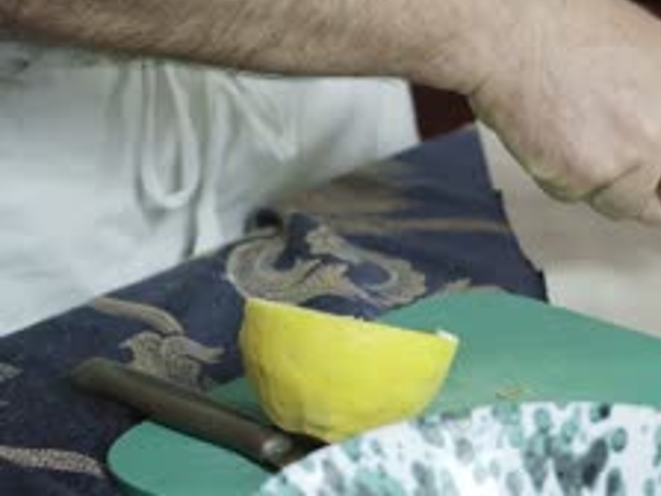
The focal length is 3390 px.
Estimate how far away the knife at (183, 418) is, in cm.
121.2
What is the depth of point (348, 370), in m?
1.183
